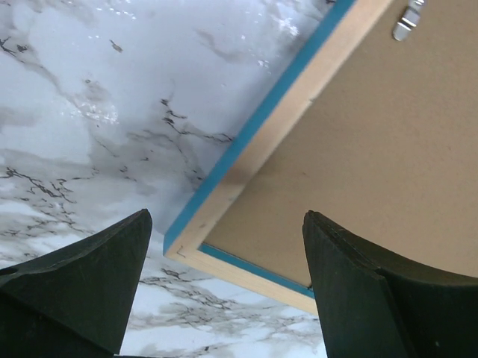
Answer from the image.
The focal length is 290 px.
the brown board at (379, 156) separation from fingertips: 0.106 m
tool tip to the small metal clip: 0.139 m
